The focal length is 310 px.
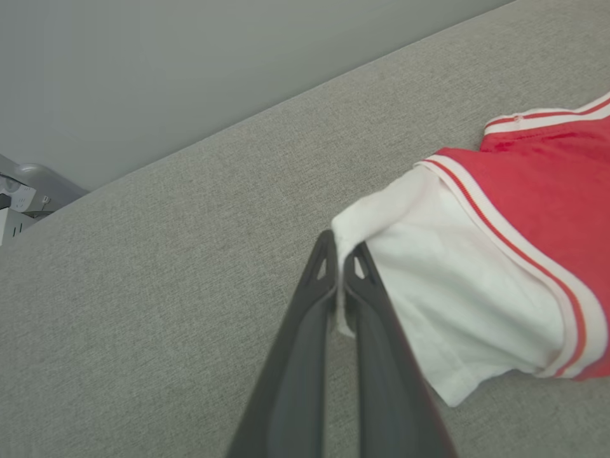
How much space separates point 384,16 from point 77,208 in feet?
1.48

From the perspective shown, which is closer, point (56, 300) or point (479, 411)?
point (479, 411)

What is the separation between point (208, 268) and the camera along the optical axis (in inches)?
8.08

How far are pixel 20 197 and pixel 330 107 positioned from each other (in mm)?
838

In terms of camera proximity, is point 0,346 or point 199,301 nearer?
point 199,301

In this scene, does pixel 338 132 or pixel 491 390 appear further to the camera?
pixel 338 132

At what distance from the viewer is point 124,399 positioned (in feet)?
0.60

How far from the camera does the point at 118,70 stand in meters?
0.38

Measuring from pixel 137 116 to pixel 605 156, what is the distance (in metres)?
0.52

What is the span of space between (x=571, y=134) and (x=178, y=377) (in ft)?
0.94

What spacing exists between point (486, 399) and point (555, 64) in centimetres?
25.2

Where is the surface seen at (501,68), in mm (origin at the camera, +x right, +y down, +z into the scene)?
(158, -129, 231)

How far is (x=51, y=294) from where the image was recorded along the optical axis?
0.23 meters

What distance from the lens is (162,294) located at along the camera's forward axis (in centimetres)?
20.5

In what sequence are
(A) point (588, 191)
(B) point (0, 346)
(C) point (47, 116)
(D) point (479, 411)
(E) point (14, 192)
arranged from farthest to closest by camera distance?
(E) point (14, 192)
(C) point (47, 116)
(B) point (0, 346)
(A) point (588, 191)
(D) point (479, 411)

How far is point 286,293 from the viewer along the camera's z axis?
188mm

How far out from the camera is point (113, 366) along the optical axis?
193 millimetres

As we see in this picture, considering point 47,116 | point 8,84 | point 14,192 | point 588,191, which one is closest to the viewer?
point 588,191

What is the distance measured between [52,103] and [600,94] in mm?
566

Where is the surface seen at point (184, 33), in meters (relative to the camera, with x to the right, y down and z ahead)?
(-0.144, -0.235, 0.370)

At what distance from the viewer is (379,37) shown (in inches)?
17.71

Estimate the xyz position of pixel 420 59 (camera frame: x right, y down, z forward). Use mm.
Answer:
(102, -150, 262)

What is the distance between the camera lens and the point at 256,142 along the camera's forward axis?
0.825ft
